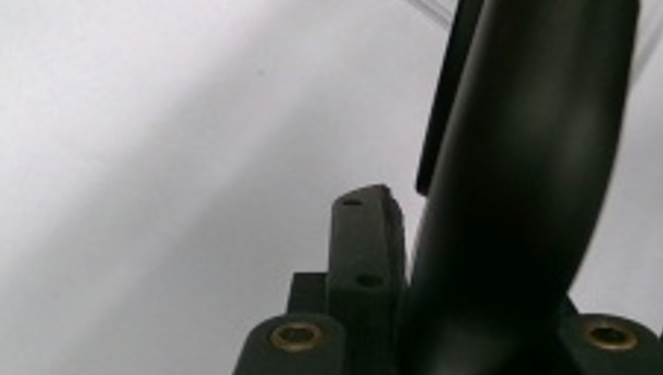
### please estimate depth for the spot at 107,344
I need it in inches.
8.4

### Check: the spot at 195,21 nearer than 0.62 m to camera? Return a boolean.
True

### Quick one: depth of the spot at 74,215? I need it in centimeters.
23.0

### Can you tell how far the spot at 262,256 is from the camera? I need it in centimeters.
23.8

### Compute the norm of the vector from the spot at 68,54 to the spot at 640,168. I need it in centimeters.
25.2

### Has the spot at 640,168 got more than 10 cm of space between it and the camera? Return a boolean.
True

